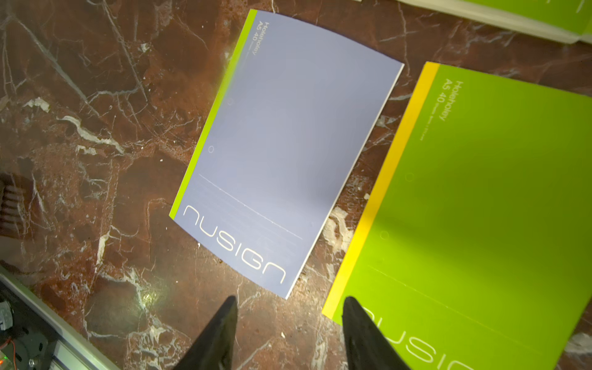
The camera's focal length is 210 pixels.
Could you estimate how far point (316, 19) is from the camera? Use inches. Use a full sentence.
The camera depth at point (316, 19) is 7.3 in.
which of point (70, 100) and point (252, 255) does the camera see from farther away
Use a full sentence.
Between point (70, 100) and point (252, 255), the more distant from the lens is point (70, 100).
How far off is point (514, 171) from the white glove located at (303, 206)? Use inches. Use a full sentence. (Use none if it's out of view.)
none
